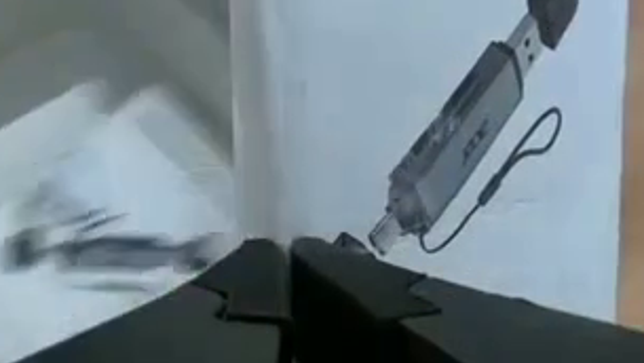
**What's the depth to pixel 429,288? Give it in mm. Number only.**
76

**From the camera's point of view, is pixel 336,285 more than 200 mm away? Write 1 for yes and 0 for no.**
0

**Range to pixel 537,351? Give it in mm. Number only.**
57

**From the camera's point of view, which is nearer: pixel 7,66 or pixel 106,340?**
pixel 106,340

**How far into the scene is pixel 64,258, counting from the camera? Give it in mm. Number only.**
262

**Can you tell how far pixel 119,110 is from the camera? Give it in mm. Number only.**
288

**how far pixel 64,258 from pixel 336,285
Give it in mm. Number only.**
213

